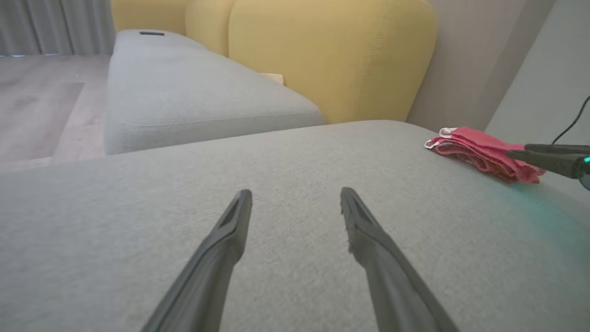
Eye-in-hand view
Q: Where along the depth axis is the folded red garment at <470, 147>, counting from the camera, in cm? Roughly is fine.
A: 35 centimeters
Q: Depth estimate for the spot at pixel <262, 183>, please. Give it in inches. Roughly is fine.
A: 10 inches
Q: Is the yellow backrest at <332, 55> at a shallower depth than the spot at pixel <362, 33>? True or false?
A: false
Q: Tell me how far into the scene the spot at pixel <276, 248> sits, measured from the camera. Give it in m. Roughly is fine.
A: 0.17 meters
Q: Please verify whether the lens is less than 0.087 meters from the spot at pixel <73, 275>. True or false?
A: false
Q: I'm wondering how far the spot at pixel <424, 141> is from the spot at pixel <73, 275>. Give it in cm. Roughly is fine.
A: 52 centimeters
